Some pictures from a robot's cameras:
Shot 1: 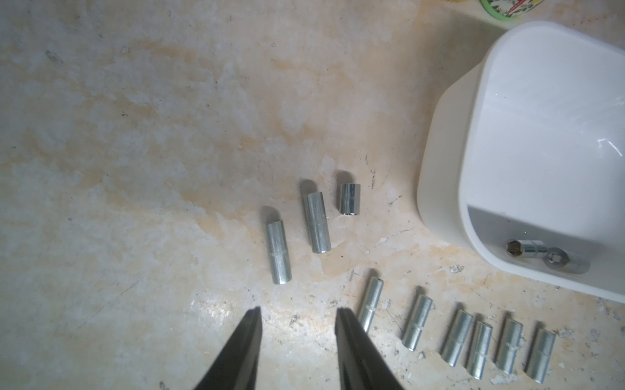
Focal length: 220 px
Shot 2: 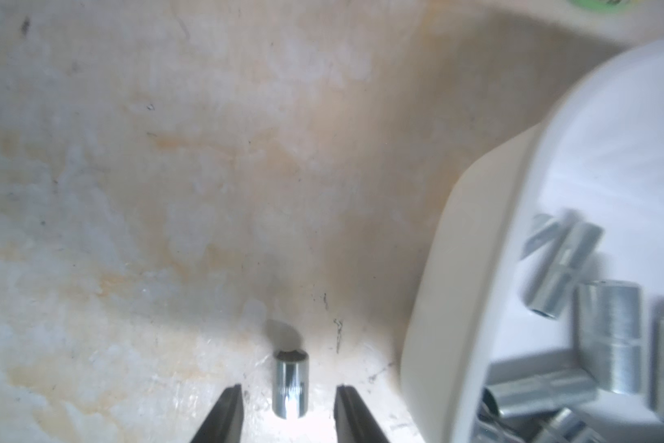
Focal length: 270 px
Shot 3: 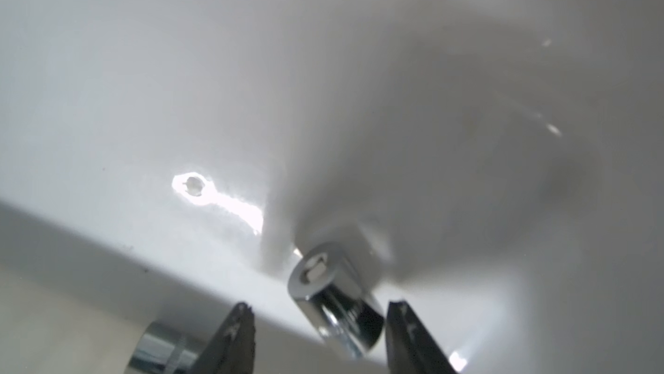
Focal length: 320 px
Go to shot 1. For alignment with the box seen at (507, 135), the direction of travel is right.
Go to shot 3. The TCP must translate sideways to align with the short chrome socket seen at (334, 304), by 0.3 in to the right.
